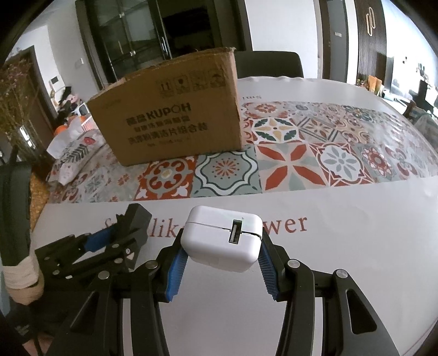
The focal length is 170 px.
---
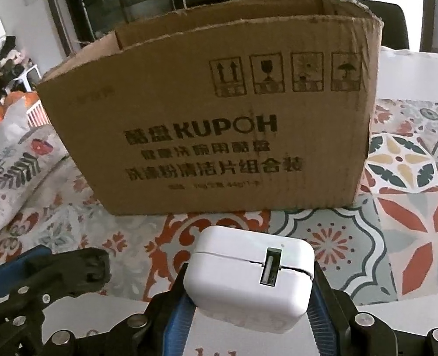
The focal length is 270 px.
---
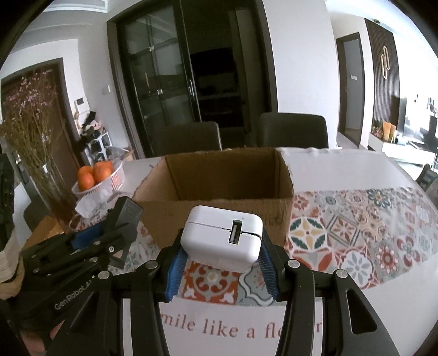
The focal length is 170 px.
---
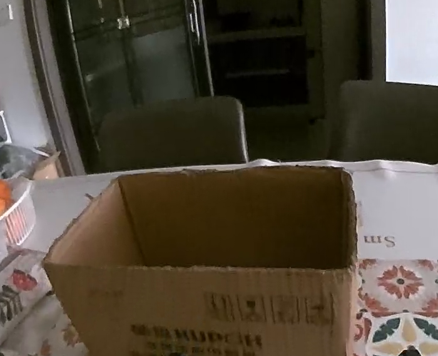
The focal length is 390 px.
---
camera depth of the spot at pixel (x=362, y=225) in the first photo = 5.6 inches
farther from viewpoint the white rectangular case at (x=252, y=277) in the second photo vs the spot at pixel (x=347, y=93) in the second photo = the spot at pixel (x=347, y=93) in the second photo
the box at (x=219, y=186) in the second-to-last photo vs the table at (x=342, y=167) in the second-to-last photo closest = the box
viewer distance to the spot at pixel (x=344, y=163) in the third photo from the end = 6.6 inches
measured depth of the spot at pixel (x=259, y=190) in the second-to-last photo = 13.8 inches
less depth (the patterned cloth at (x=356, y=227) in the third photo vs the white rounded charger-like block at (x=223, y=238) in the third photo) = the white rounded charger-like block
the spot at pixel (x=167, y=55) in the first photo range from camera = 43.6 inches
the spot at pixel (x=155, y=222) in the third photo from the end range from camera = 9.3 inches
